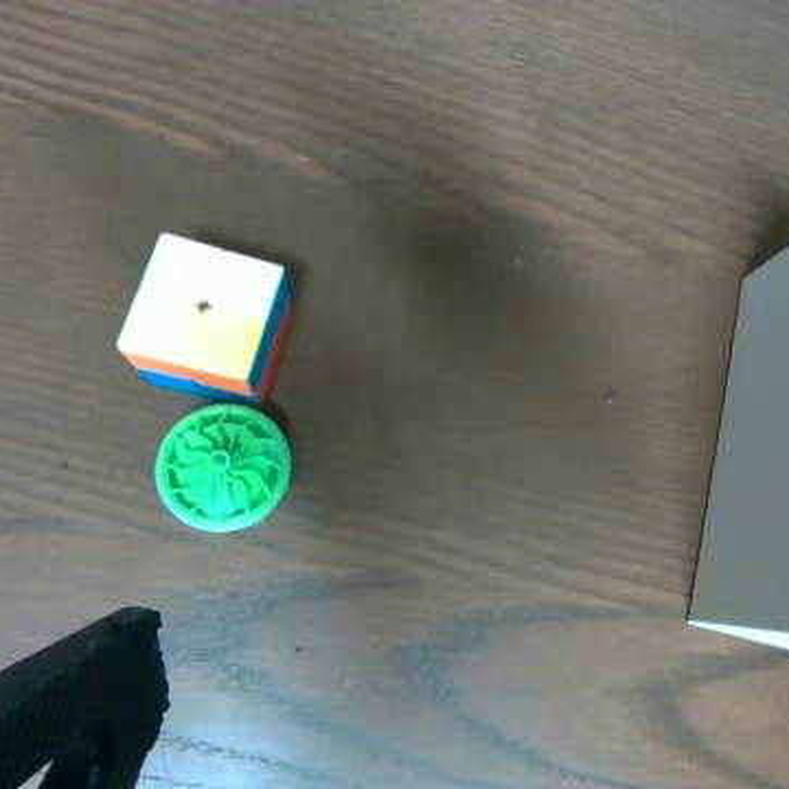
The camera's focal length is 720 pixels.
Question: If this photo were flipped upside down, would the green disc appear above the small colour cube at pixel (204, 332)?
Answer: Yes.

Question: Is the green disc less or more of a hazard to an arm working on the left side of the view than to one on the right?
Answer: More.

